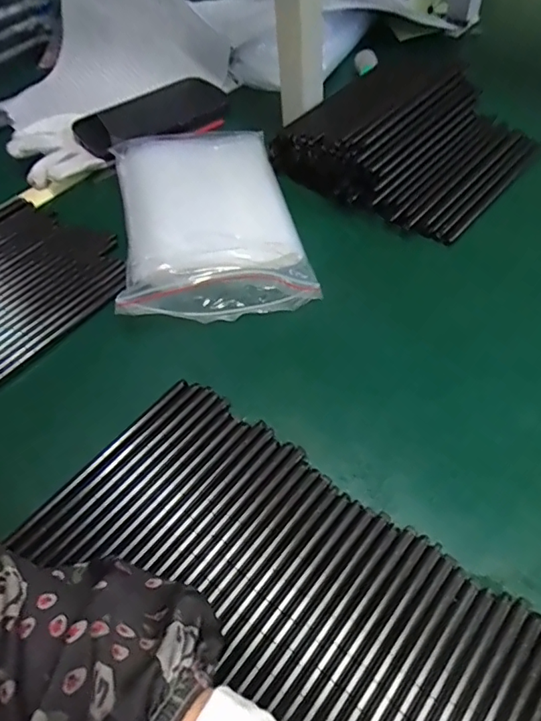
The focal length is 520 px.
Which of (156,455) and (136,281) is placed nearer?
(156,455)

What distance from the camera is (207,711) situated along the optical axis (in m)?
0.192

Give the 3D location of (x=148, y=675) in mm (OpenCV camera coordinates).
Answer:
(-44, 115, 188)

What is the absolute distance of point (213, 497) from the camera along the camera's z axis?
1.012ft

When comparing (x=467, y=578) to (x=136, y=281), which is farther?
(x=136, y=281)

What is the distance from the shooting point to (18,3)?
0.753 meters

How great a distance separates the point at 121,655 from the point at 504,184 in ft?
1.560

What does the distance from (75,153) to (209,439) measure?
378 mm

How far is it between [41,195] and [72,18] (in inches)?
11.14

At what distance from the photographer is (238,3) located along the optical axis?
711mm

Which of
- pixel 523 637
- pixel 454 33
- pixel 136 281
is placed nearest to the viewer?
pixel 523 637

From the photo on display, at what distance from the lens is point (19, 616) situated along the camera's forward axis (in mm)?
194

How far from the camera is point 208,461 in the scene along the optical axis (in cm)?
32.4

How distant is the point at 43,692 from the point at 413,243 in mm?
397

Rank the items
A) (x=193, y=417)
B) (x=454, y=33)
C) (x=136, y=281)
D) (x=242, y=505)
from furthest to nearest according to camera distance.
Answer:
(x=454, y=33) → (x=136, y=281) → (x=193, y=417) → (x=242, y=505)

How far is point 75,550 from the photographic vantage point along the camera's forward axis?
0.297m

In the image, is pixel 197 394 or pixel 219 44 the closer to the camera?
pixel 197 394

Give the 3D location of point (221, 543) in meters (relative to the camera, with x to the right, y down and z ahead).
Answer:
(-0.027, 0.103, 0.292)

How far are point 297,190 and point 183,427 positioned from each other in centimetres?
26.9

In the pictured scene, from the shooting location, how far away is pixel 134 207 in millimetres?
445

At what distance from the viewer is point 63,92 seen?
70.6cm

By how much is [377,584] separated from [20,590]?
0.171m

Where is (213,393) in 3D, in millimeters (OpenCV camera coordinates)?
(-39, 23, 356)
